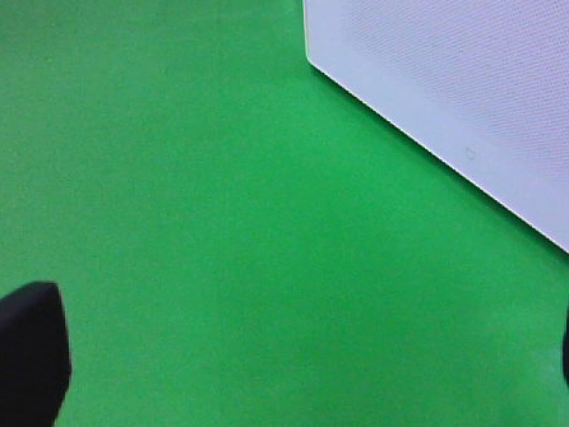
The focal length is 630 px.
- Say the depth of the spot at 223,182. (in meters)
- Looking through the camera, the spot at 223,182 is about 0.479 meters away.
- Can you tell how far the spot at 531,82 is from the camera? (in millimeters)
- The distance between the lens and the spot at 531,82 is 341 millimeters.
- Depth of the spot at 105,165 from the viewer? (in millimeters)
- The spot at 105,165 appears at a camera distance of 500 millimeters.
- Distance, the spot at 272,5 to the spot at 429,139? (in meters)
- Measured in 3D, the distance from the spot at 272,5 to the spot at 429,139 is 0.241 meters.
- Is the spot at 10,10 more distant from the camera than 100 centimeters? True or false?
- False
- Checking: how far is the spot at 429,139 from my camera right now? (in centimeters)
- The range from the camera to the spot at 429,139 is 45.4 centimeters.
